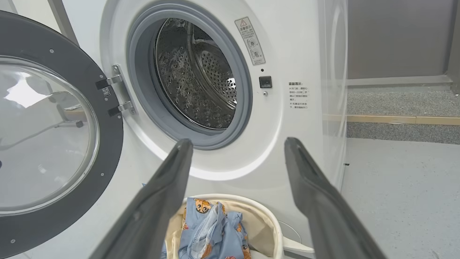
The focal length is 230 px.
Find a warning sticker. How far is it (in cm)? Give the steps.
Position in the image: (243, 23)
Edges: (241, 19), (260, 64)
Apparent size = √((260 - 241)² + (64 - 19)²) = 49 px
True size ≈ 8.2 cm
Depth = focal length × true size / apparent size = 230 × 8.2 / 49 = 38.5 cm
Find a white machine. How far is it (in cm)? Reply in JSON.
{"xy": [209, 21], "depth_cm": 41.2}
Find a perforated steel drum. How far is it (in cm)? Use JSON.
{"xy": [195, 75], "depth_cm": 88.7}
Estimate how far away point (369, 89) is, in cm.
118.4
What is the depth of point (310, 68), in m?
0.35
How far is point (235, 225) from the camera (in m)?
0.49
